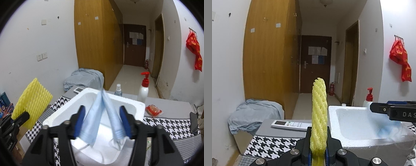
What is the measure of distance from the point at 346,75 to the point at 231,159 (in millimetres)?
2931

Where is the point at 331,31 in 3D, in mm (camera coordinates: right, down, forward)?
(603, -1883, 3744)

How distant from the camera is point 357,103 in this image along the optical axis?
6.759 ft

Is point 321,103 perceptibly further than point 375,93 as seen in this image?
No

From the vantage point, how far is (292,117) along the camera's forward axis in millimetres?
2170

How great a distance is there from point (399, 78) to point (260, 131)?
1.785 m

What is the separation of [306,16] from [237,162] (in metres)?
3.901

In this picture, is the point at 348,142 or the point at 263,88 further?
the point at 263,88

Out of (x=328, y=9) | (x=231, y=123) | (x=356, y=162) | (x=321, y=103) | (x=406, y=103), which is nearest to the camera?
(x=356, y=162)

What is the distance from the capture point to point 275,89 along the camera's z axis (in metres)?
1.394

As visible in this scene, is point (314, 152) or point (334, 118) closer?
point (314, 152)

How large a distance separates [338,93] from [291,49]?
6.805 ft

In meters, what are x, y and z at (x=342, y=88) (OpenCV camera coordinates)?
(0.774, 0.133, 2.969)

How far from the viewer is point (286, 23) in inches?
51.43

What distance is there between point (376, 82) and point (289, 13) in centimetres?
158.5

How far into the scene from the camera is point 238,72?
47.46 inches

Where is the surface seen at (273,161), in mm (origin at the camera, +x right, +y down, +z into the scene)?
(-31, 56, 64)

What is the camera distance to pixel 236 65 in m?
1.157

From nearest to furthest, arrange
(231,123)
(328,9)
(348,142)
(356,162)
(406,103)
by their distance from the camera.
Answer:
(356,162)
(348,142)
(406,103)
(231,123)
(328,9)

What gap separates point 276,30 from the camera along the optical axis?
1.270 meters

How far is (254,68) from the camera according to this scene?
4.370ft

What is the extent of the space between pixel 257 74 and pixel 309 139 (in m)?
1.464

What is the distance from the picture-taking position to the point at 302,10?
2.735 meters
